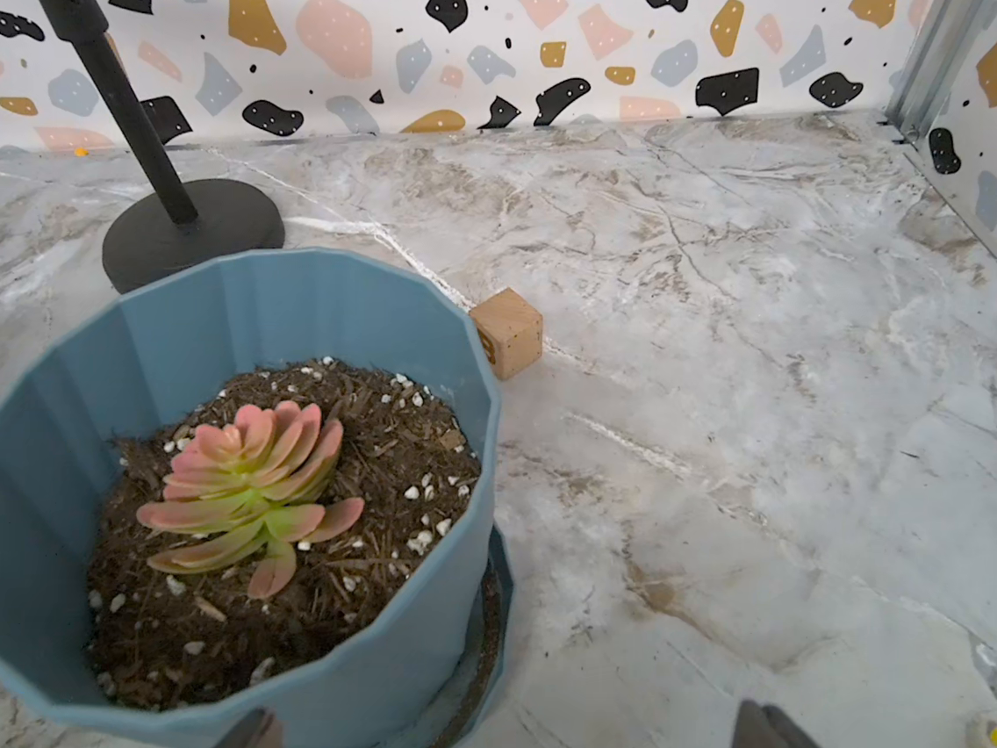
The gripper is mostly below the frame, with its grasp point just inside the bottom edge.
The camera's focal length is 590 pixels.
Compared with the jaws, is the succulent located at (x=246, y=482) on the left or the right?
Left.

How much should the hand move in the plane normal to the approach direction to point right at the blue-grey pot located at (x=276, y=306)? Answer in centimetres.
Left by 8.8 centimetres and up by 2.2 centimetres.

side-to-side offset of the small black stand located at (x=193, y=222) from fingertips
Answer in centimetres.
Left by 21.2 centimetres.

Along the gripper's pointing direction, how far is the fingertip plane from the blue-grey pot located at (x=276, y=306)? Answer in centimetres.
13.9 centimetres.

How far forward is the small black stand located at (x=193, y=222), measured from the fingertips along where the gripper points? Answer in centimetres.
32.4 centimetres.

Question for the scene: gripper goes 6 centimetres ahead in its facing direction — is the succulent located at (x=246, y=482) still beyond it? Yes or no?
Yes.

